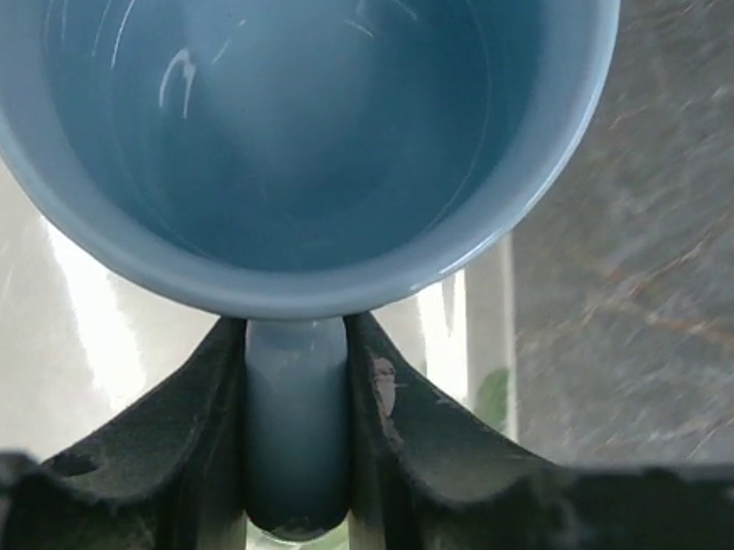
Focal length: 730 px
point 284,144 depth from viewpoint = 145 millimetres
d(point 562,378, point 721,429) = 65 millimetres
farthest of point 721,429 and point 601,41 = point 721,429
point 238,505 observed depth = 122 millimetres
